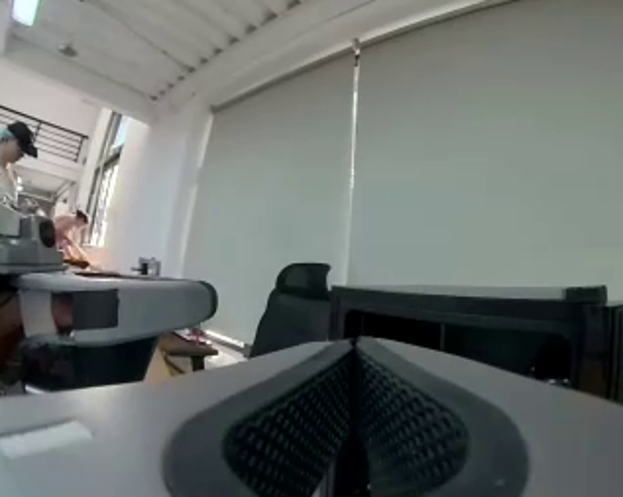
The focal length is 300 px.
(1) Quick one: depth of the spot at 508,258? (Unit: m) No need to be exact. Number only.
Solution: 1.1
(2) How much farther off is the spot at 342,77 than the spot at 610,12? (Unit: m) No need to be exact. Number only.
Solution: 1.1
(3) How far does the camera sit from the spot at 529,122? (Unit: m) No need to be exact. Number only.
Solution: 1.1
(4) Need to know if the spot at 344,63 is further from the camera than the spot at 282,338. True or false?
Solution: true
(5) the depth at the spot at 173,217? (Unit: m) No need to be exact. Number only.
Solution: 2.7
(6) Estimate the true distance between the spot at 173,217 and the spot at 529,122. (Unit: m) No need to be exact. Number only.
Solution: 2.8
